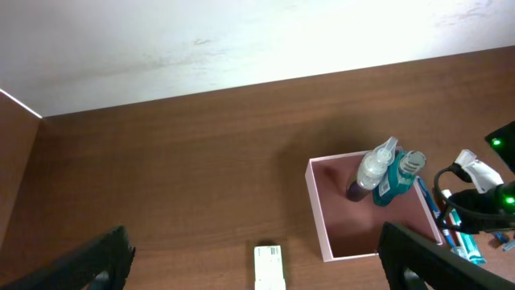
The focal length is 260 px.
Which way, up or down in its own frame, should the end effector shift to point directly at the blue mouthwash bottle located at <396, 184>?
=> down
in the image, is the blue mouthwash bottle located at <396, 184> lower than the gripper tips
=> no
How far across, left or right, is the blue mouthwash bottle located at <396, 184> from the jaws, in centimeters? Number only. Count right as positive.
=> 24.5
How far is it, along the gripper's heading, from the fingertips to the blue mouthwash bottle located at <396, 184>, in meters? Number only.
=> 0.316
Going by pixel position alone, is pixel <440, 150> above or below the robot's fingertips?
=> above
